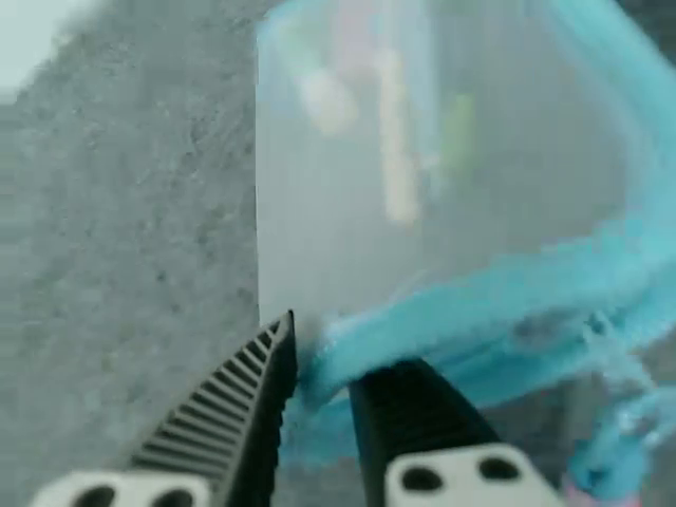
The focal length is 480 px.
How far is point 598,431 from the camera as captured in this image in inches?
5.82

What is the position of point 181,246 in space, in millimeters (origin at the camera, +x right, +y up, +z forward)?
(-75, 5, 229)

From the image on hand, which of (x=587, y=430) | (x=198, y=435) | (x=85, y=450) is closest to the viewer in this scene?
(x=198, y=435)

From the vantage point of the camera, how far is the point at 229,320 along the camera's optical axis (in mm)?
205

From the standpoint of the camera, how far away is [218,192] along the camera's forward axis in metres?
0.233

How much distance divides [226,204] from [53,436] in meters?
0.131

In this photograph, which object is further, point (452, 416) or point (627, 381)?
point (627, 381)

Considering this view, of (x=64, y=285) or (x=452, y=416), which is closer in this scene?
(x=452, y=416)

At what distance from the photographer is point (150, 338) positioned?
0.710 ft

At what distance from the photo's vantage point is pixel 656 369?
149 millimetres

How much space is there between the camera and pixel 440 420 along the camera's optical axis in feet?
0.284

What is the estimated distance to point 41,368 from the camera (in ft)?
0.762

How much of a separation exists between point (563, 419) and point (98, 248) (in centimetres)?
22.5

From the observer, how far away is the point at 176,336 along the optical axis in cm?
21.2

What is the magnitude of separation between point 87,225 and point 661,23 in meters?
0.277

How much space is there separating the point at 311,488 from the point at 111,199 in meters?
0.179

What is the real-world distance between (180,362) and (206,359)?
1.3 cm

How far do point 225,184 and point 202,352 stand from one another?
0.081 metres

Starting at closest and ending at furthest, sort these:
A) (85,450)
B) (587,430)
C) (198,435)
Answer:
1. (198,435)
2. (587,430)
3. (85,450)

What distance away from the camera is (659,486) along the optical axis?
0.140m

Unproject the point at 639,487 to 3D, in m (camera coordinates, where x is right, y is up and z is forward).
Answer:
(0.090, -0.069, 0.141)

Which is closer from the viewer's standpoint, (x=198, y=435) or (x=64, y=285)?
(x=198, y=435)

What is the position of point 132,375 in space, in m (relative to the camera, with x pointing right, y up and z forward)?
(-0.091, -0.053, 0.213)
